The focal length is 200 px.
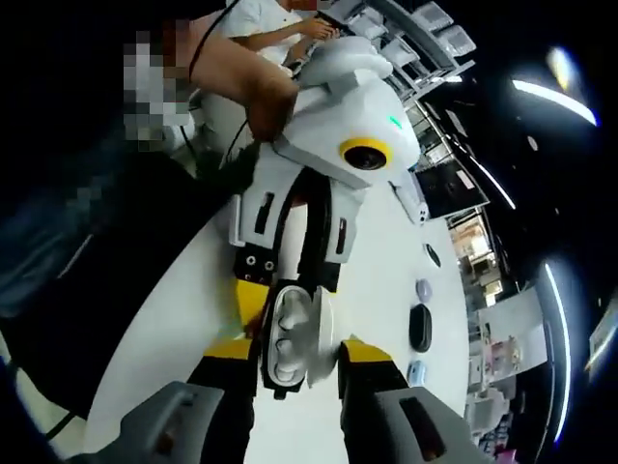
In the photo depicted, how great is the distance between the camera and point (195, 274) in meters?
0.131

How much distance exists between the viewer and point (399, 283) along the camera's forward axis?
1.053ft

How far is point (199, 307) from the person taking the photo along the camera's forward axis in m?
0.124

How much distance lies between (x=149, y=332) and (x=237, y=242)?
0.085 m

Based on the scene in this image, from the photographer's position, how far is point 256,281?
0.121 metres

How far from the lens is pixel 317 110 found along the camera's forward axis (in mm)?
84

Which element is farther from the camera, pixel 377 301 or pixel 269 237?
pixel 377 301

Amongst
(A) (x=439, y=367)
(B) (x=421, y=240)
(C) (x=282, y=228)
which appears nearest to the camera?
(C) (x=282, y=228)

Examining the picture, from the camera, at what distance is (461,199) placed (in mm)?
507

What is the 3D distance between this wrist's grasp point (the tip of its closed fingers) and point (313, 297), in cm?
2.1

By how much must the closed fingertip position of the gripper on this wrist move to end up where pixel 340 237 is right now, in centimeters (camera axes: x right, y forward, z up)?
(1.8, 2.3, 6.1)

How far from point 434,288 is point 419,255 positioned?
108mm

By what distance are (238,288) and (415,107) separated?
667.7cm

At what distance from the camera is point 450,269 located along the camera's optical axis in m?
0.741

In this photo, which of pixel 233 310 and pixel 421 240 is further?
pixel 421 240

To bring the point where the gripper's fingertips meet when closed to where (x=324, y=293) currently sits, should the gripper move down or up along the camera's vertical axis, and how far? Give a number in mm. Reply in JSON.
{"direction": "up", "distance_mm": 25}

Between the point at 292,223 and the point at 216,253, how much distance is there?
9.0 centimetres

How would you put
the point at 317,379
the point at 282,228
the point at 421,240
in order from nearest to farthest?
the point at 317,379 → the point at 282,228 → the point at 421,240

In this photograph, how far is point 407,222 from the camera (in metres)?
0.485

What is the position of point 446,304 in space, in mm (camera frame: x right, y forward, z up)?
(463, 511, -193)

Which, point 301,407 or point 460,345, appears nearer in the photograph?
point 301,407

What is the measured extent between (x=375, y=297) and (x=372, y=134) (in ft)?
0.734

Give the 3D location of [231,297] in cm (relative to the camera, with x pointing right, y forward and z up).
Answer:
(-5.2, 14.2, -3.9)

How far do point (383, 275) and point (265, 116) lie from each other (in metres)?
0.269

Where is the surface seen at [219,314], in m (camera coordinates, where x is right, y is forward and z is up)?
(-0.058, 0.131, -0.050)

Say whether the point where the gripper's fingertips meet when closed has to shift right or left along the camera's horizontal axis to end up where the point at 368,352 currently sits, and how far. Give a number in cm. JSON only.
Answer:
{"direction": "right", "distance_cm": 2.3}

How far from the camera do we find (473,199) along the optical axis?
46.7cm
